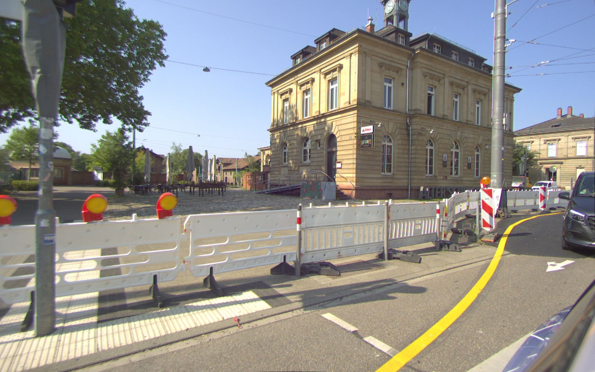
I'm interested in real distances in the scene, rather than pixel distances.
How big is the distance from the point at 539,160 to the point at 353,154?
4868 cm

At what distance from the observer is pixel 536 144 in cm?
5176

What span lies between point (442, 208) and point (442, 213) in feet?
0.44

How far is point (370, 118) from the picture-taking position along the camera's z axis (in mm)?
19980

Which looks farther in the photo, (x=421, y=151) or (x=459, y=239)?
(x=421, y=151)

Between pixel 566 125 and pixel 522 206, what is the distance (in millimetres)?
46695

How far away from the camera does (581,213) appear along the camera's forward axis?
6.71 meters

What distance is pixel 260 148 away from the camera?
144 feet

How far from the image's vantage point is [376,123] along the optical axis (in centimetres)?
2031

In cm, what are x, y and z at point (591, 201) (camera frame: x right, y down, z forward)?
(653, 41, 675)

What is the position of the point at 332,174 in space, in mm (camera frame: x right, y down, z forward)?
(2852, -520, 22179)

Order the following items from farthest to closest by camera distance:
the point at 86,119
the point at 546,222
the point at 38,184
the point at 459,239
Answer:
the point at 38,184 → the point at 86,119 → the point at 546,222 → the point at 459,239

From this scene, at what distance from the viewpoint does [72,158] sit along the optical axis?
133 ft

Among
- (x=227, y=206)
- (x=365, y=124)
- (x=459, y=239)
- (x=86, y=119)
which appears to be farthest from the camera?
(x=86, y=119)

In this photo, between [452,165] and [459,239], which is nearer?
[459,239]

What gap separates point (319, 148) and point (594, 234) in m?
17.4

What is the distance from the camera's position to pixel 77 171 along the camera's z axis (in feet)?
139

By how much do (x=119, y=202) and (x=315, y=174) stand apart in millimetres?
13428

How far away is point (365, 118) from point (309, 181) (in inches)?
211

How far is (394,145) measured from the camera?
2173 cm

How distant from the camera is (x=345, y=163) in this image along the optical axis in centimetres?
2049

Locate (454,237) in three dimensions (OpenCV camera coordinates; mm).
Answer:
(4294, 1414, 8210)

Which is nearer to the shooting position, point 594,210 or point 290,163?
point 594,210
